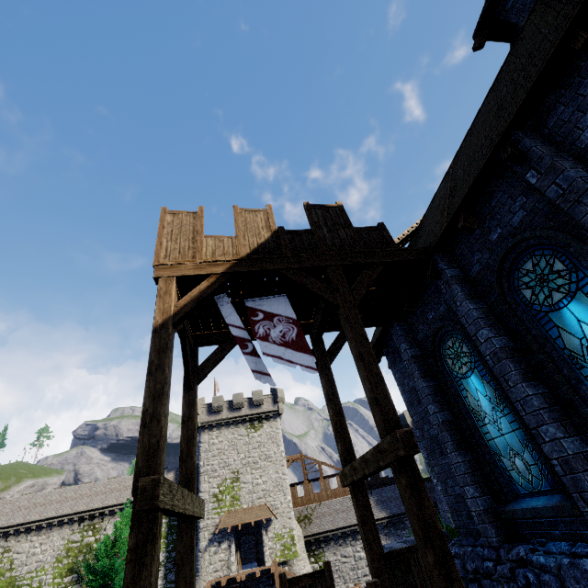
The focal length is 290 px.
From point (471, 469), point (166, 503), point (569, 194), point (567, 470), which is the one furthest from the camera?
point (471, 469)

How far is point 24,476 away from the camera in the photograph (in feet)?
213

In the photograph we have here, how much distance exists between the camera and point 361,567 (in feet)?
99.2

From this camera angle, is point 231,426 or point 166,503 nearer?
point 166,503

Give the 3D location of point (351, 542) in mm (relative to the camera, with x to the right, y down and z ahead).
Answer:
(6149, 26614, 31484)

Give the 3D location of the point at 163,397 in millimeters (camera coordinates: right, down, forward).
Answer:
(-2140, 1702, 4840)

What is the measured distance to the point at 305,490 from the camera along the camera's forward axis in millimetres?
35000

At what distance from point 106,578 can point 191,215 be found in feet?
63.8

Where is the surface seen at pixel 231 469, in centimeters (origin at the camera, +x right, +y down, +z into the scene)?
(-717, 1994, 3350)

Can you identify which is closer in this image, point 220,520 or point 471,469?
point 471,469

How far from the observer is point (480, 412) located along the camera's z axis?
711cm

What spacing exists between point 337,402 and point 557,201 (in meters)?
6.30

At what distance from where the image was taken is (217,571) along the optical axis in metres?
28.1

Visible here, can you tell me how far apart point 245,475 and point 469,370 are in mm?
33354

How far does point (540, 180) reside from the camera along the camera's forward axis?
4.80 m

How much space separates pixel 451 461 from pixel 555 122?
7642 mm

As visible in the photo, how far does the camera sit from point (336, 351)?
29.7 feet

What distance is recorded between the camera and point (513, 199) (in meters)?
5.76

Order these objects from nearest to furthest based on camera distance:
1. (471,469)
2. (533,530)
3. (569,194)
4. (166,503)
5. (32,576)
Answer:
(166,503) → (569,194) → (533,530) → (471,469) → (32,576)

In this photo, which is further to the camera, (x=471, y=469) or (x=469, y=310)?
(x=471, y=469)

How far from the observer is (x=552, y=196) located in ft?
15.3

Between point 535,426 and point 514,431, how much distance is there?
1.18 metres

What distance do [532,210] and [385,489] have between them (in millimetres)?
37024
